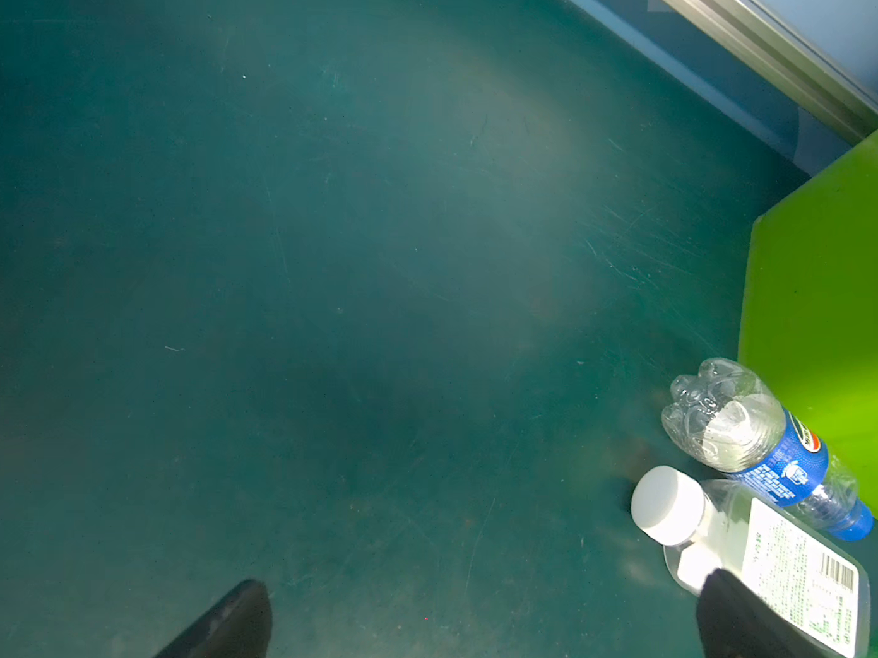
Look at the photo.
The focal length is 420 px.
- If the robot turned its wrist camera as little as possible so that the white-label bottle seen at [717, 527] just slipped out of view, would it turn right or left?
A: right B: left
- B
- Sweeping your eyes across from the left edge, would the white-label bottle seen at [717, 527] be seen before or after the midpoint?
A: before B: after
- B
